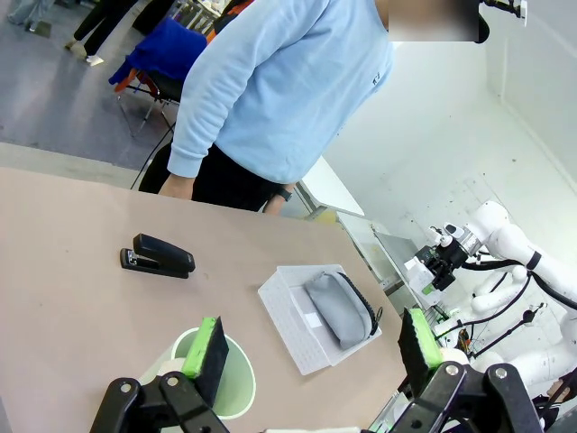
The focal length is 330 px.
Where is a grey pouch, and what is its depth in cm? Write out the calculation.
Pixel: (339, 302)
Opposite edges: (323, 319), (361, 295)
Apparent span = sqrt((361 - 323)**2 + (319 - 295)**2) = 45 px
Physical span ~ 10.6 cm
Depth = focal length * physical span / apparent span = 330 * 10.6 / 45 = 77.7 cm
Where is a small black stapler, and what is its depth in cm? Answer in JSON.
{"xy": [153, 256], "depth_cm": 44.8}
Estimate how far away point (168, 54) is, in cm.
177.8
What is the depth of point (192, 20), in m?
2.82
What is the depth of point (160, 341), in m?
0.41
